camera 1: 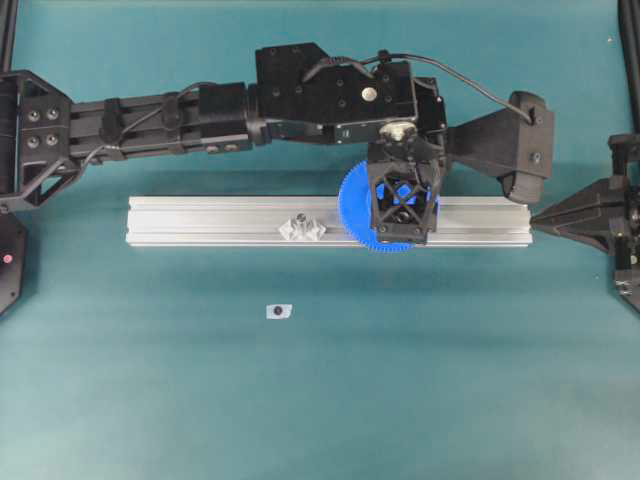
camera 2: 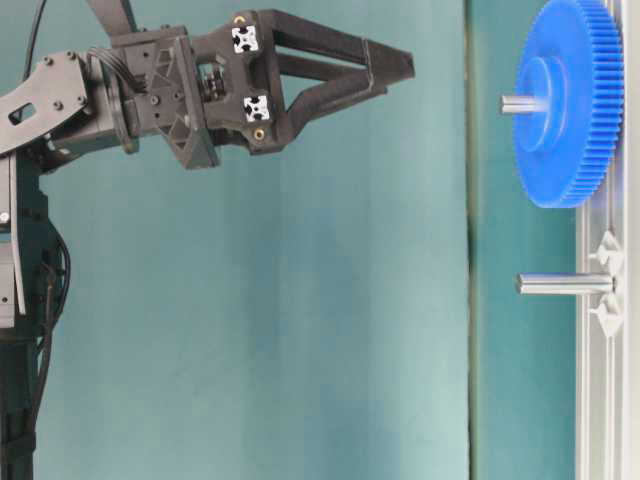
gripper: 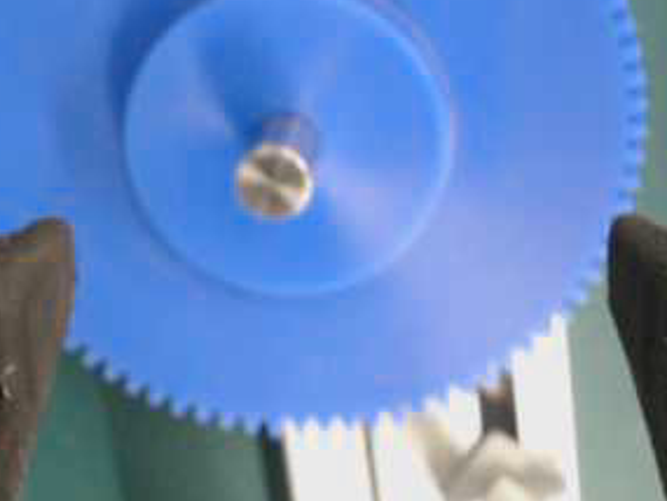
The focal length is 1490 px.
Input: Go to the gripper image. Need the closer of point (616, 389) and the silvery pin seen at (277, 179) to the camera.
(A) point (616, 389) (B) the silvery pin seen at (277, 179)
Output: (B) the silvery pin seen at (277, 179)
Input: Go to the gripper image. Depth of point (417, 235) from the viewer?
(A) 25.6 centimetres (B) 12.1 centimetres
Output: (A) 25.6 centimetres
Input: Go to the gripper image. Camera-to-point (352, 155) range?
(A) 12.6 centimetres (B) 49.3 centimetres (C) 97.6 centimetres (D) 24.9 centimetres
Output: (D) 24.9 centimetres
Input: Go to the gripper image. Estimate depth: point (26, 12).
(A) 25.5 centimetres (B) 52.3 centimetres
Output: (A) 25.5 centimetres
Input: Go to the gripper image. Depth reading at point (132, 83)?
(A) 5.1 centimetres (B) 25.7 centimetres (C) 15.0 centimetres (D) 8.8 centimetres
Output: (B) 25.7 centimetres
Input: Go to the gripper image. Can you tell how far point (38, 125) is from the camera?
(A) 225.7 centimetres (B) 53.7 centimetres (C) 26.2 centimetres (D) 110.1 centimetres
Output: (C) 26.2 centimetres
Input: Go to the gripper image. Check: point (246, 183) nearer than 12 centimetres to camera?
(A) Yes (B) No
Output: (B) No
